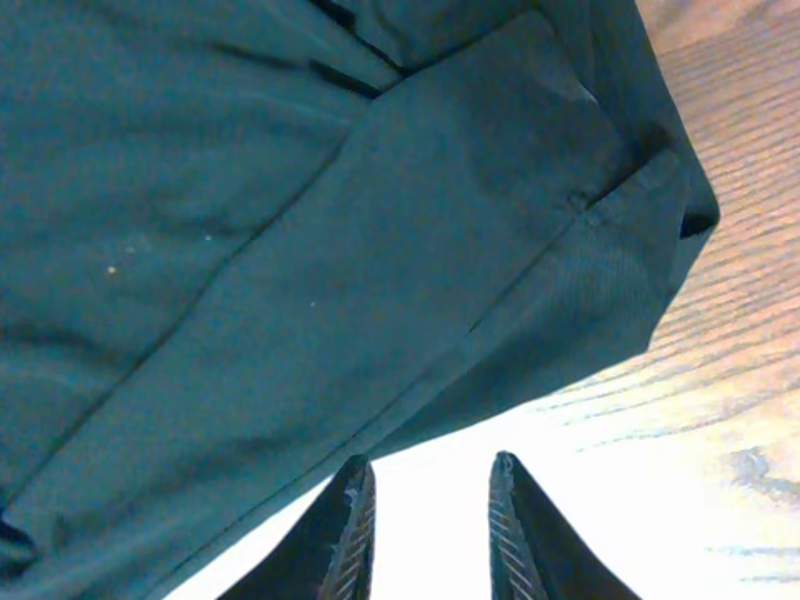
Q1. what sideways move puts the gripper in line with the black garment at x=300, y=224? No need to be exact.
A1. left 6 centimetres

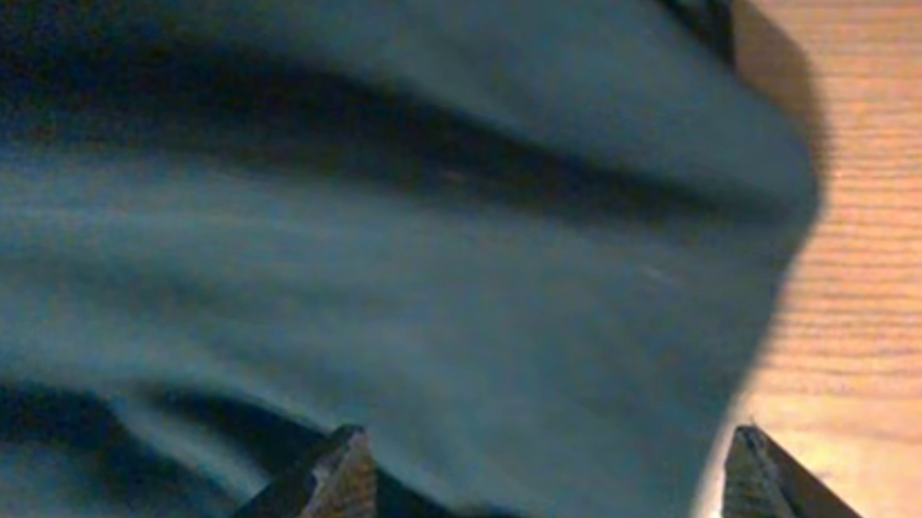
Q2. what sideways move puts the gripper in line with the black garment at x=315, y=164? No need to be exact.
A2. left 8 centimetres

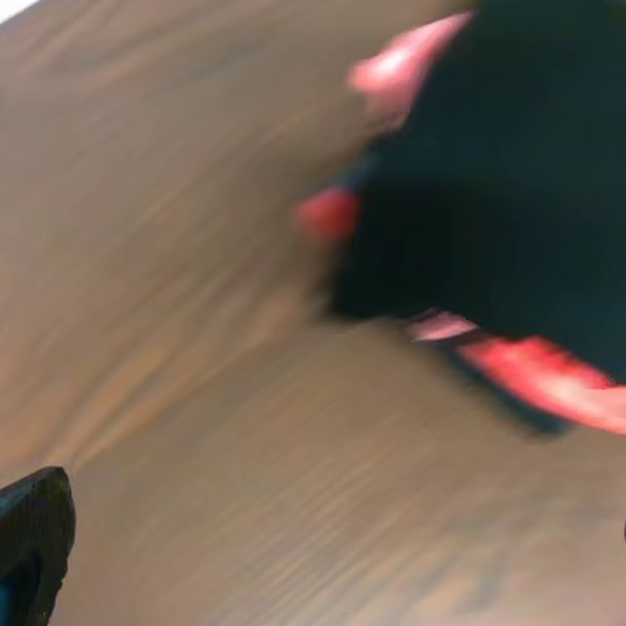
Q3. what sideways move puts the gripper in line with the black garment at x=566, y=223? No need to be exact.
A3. right 12 centimetres

